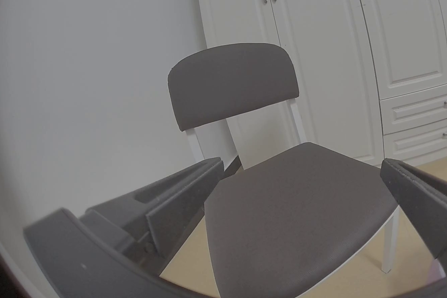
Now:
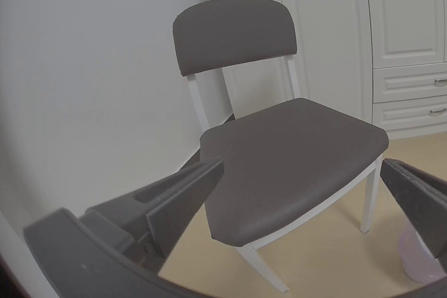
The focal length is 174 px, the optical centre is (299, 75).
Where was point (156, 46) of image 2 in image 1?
[156, 92]
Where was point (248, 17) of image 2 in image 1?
[245, 65]
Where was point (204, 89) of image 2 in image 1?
[205, 136]
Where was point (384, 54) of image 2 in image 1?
[389, 84]
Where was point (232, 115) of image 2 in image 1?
[237, 158]
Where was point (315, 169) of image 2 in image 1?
[329, 231]
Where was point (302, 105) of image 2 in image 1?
[309, 151]
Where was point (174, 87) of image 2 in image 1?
[176, 133]
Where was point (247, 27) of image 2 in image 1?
[245, 75]
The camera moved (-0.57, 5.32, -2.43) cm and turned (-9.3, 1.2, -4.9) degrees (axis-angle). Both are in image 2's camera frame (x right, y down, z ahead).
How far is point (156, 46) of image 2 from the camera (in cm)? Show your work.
In image 1: (156, 92)
Lens distortion: too large to triangulate
Depth ≈ 71.0 cm
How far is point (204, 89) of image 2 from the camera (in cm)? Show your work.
In image 1: (205, 136)
Lens distortion: too large to triangulate
Depth ≈ 105.2 cm
